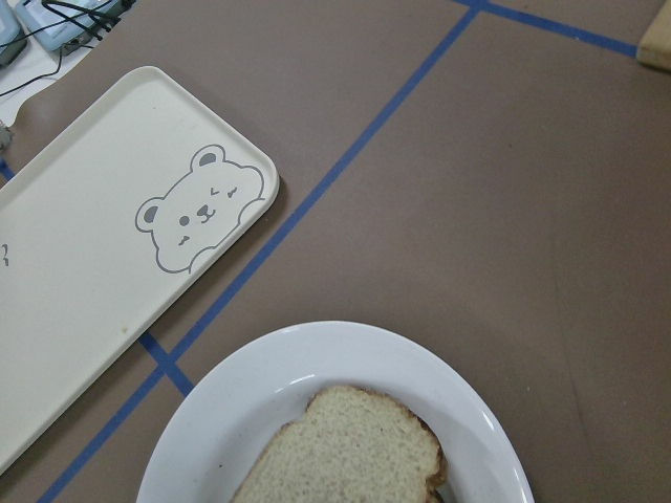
Estimate how far the surface at (614, 381) lies from the surface at (280, 427) in the physical scene.
Answer:
19.7 centimeters.
Is it the surface at (280, 427) or the surface at (528, 123) that's farther from the camera?
Answer:
The surface at (528, 123).
Which is at a greater distance from the camera, the surface at (53, 188) or the surface at (485, 381)?
Answer:
The surface at (53, 188).
